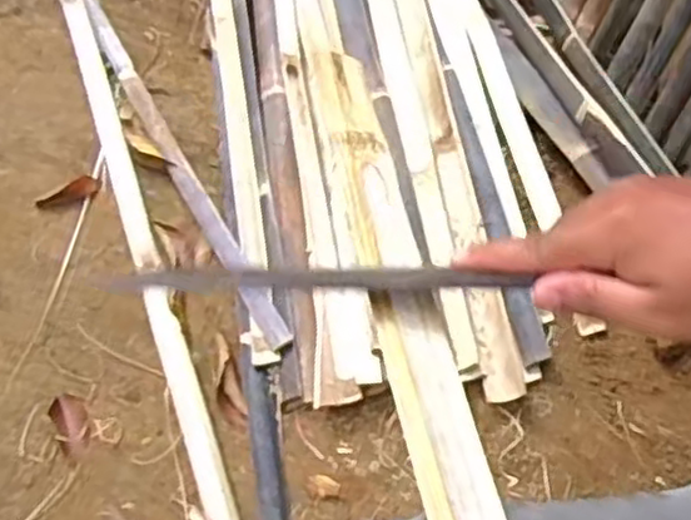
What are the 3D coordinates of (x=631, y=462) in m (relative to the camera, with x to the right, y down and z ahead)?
(0.299, 0.212, 0.855)

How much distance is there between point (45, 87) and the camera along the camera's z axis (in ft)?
4.18

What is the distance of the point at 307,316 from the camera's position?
3.297 feet

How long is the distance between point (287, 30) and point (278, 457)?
0.64m

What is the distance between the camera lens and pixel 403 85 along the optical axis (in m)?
1.15

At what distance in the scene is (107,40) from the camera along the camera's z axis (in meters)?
1.31

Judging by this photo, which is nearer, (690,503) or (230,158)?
(690,503)

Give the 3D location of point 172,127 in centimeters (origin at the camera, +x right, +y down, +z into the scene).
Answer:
(-23.5, -18.2, 120.6)

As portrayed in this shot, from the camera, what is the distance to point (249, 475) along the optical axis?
0.92 metres

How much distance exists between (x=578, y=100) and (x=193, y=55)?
59.5 cm

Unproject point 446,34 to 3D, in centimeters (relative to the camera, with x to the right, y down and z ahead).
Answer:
(14.6, -32.1, 121.1)

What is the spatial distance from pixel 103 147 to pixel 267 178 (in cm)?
22.4

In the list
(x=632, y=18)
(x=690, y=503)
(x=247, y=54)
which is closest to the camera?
(x=690, y=503)

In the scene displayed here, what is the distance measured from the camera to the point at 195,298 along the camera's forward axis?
104.9cm

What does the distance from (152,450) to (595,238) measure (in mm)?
672

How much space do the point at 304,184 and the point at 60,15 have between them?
53.3cm

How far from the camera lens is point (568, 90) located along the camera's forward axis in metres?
1.05

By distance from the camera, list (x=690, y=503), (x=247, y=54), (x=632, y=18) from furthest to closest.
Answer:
(x=247, y=54) > (x=632, y=18) > (x=690, y=503)

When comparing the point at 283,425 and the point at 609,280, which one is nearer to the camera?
the point at 609,280

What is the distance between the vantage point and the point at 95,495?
92.7 centimetres

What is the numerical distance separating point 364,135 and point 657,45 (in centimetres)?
60.4

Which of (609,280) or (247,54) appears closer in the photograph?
(609,280)

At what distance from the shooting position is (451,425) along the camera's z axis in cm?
39.5
